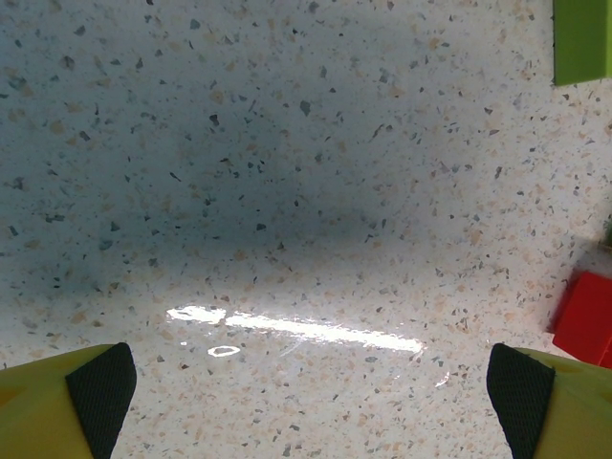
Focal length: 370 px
How far is the green brick near (581, 40) from the end of the gripper fingers? I need it in centimetres. Just the number.

12.9

How far does the camera sit from the red brick near (585, 320)? I need it in centimetres. Just the number.

13.8

Which way, and how far, should the hand shift sideways to be centered on the red brick near (585, 320)? I need it in centimetres. Just the number. Count right as positive.

+10.3

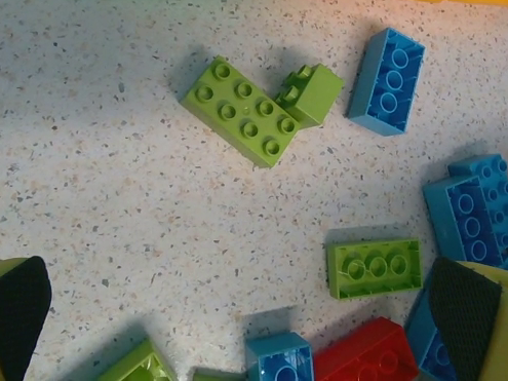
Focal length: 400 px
How far is the upturned lime brick near (375, 269) from the end of the gripper fingers? I need it in centimetres. Just the number.

19.0

How far does the camera sit from the blue brick near (387, 82)? I need it in centimetres. Just the number.

25.4

Which way, and how far, should the hand shift sideways to be centered on the blue brick near (387, 82)? I need it in centimetres. Just the number. Use signs: + is right.

+9.3

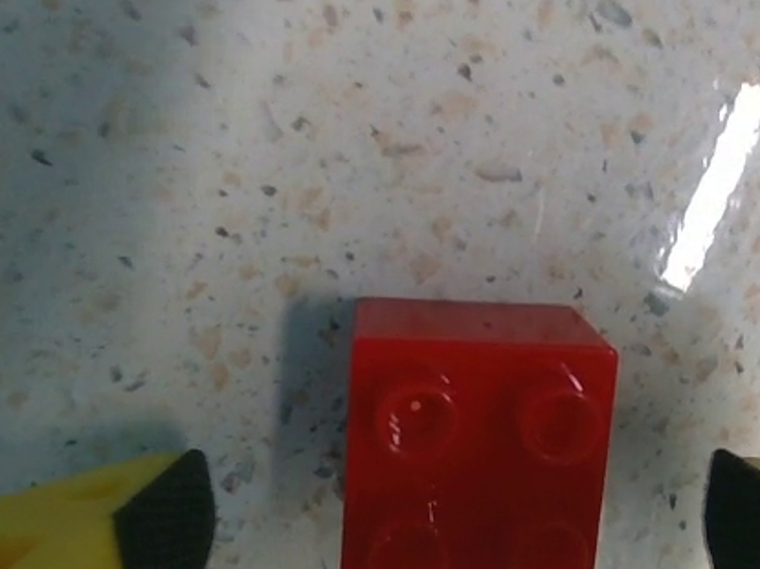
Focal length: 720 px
How far is the red lego near (478, 470) from the end of the gripper fingers? I need it in centimetres. Just the number.

1.0

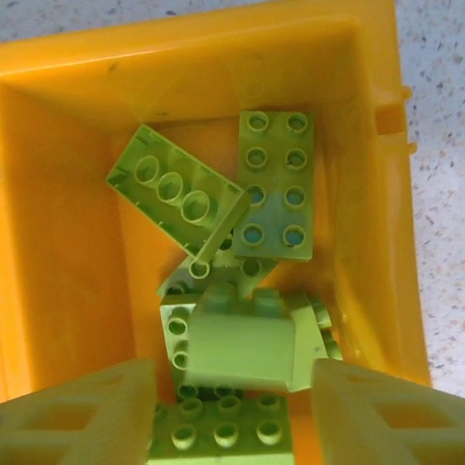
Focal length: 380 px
How far is the lime brick near (240, 343) from the end of the gripper fingers? I need it in centimetres. Just the number.

2.8

